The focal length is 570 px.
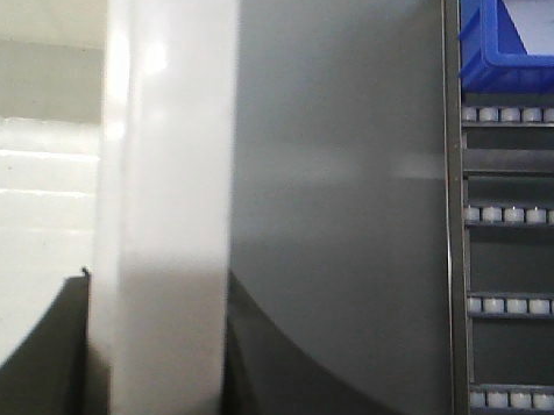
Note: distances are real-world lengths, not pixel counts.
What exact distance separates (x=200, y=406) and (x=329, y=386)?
22 mm

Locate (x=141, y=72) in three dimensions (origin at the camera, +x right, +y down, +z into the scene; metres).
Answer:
(-0.020, -0.020, 0.086)

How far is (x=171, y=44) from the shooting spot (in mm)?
86

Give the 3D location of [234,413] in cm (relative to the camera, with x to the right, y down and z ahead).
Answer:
(-0.6, 2.7, 7.7)

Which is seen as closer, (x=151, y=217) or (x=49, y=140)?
(x=151, y=217)

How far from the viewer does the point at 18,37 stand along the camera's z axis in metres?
0.268

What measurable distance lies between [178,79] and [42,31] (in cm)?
20.8

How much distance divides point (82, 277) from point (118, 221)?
35 millimetres

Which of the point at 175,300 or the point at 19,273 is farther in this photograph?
the point at 19,273

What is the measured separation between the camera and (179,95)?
8.6 centimetres

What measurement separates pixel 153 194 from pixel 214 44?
25mm

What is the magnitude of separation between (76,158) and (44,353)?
21.8 cm

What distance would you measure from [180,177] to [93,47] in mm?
215

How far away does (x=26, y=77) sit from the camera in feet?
0.928

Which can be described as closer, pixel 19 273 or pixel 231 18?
pixel 231 18

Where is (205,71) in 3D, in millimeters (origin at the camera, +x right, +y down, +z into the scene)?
(-11, -21, 87)

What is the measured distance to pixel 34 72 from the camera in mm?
283

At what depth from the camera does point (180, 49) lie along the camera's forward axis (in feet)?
0.284

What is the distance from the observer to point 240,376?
3.07 inches

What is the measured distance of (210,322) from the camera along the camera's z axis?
86 millimetres

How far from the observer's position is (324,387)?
0.074m
